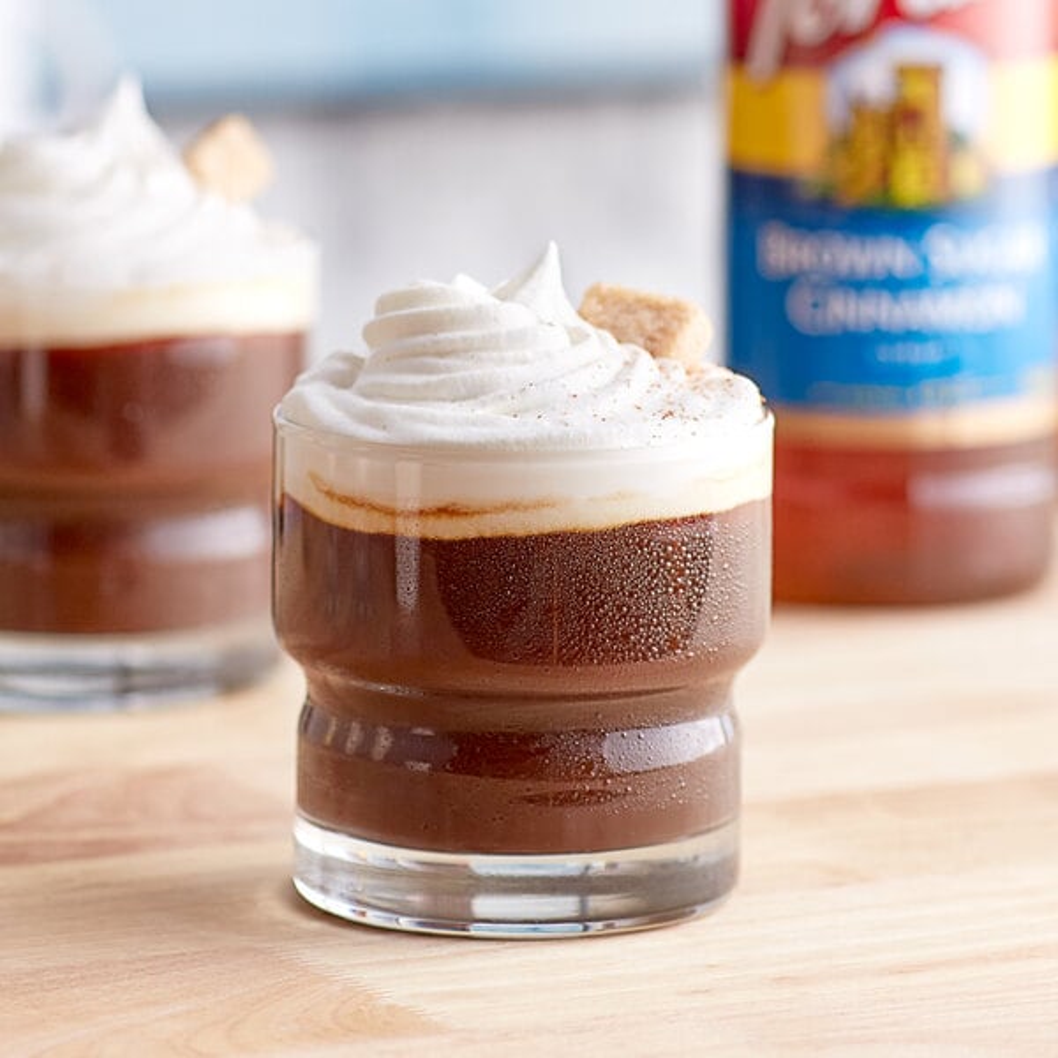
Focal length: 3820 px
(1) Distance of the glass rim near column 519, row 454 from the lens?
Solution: 63.8cm
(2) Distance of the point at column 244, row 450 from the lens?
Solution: 81.7cm
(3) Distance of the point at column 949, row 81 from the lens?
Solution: 89.2cm
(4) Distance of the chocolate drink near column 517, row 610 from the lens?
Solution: 64.2cm
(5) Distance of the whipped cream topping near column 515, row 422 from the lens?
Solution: 64.3cm
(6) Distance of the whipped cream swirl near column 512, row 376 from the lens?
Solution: 65.3cm
